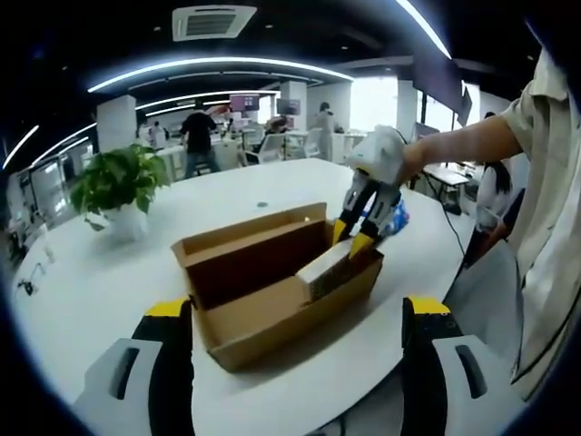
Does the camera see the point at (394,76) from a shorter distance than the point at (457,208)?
No.
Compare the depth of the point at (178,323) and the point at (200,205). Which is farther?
The point at (200,205).
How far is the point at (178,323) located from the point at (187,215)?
About 616 mm.
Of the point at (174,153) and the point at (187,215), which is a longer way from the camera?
The point at (174,153).
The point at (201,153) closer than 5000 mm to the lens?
Yes.
